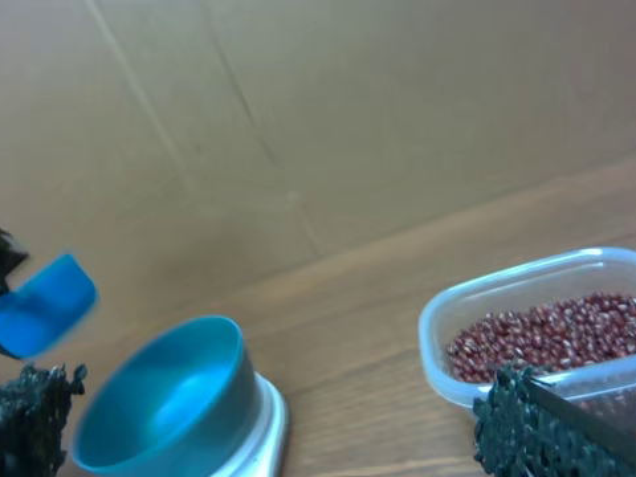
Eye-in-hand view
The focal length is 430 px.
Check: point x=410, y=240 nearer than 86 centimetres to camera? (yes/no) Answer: yes
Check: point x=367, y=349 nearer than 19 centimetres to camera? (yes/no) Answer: no
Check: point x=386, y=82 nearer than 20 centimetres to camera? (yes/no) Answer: no
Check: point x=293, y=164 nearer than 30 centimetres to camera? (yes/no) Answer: no
